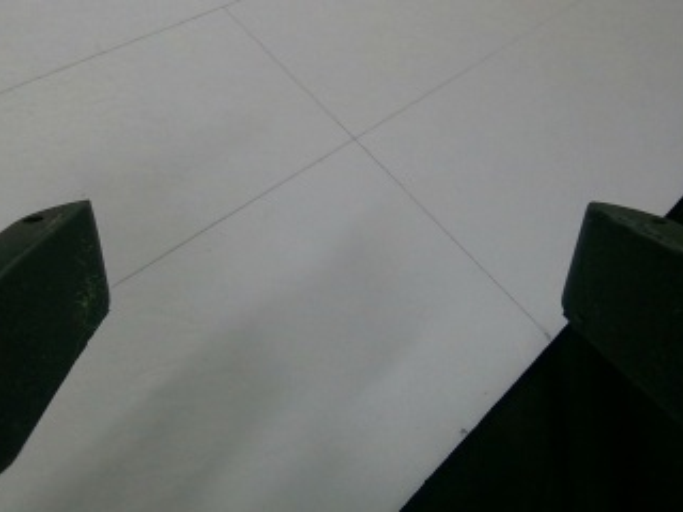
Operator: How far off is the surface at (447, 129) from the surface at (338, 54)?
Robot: 6.1 cm.
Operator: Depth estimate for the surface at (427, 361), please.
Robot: 16.0 cm.
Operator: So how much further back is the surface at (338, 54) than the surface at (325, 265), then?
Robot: 4.8 cm.
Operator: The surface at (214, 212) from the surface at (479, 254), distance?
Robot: 10.2 cm.
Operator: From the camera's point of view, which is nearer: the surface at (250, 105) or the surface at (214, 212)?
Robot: The surface at (214, 212).
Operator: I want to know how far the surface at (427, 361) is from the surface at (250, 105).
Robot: 12.3 cm.
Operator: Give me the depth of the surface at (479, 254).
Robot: 18.4 cm.
